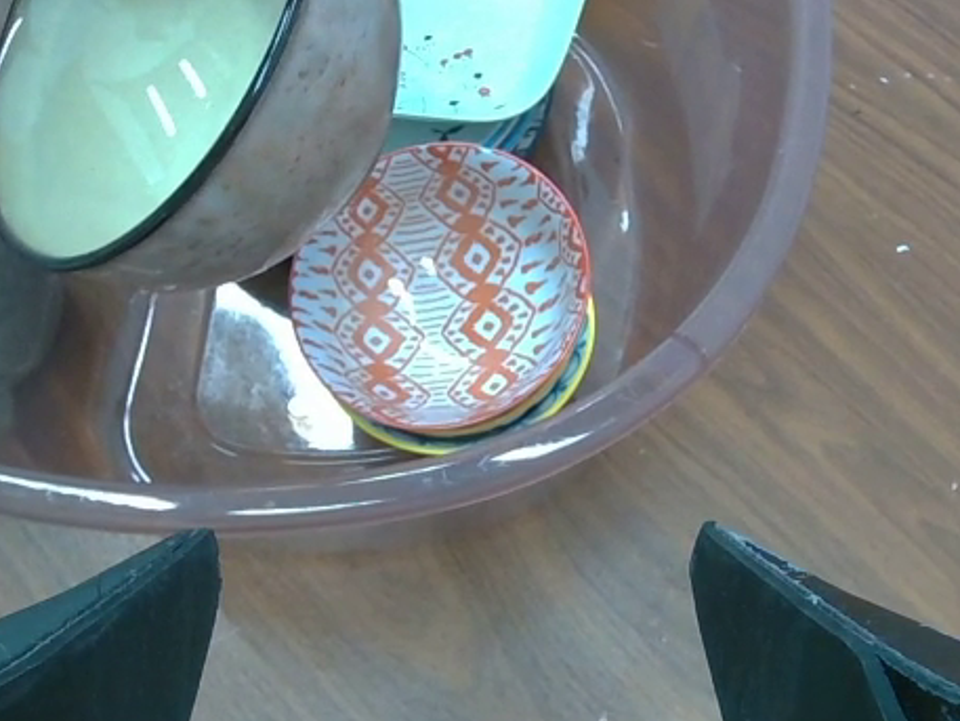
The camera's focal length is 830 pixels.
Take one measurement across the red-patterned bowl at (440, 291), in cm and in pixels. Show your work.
Actual span ≈ 11.6 cm
Edges: (346, 404), (545, 179)
Apparent span = √((545 − 346)² + (404 − 179)²) = 300 px
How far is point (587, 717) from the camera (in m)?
0.35
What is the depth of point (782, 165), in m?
0.25
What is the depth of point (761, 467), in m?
0.39
